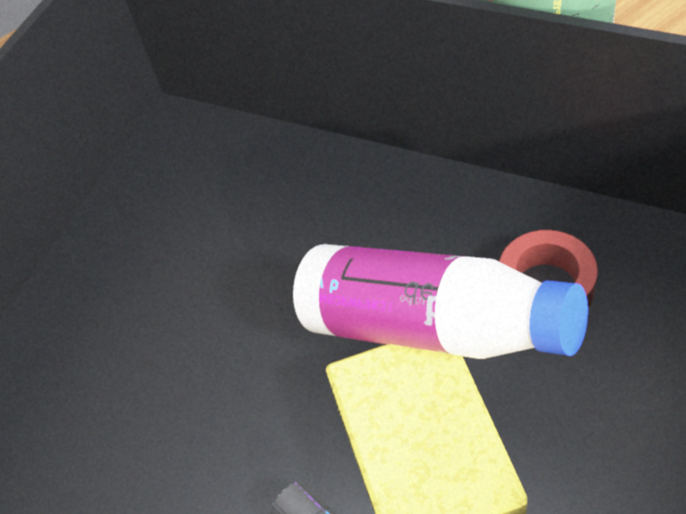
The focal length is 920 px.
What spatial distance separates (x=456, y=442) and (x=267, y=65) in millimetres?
262

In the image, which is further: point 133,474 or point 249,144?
point 249,144

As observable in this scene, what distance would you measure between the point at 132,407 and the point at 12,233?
125mm

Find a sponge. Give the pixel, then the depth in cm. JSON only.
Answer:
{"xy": [426, 445], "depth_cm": 40.5}

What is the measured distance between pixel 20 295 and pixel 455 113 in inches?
10.61

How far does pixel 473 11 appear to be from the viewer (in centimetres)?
45.3

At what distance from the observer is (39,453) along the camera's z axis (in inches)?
18.56

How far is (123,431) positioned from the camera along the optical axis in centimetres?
47.2

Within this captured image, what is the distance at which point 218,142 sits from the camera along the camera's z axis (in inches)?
23.00

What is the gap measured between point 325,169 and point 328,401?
156 mm

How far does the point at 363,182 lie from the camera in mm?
548

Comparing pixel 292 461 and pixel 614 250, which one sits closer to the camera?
pixel 292 461

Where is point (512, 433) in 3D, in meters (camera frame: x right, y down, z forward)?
(0.081, 0.085, 0.443)

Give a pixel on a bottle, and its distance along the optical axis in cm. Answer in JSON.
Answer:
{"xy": [436, 303], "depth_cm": 39.5}

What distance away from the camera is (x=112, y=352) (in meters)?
0.502

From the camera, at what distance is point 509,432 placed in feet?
1.456

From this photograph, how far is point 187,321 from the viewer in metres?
0.507

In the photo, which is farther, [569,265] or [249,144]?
[249,144]

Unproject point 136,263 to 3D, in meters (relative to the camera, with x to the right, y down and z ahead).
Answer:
(-0.120, 0.004, 0.535)
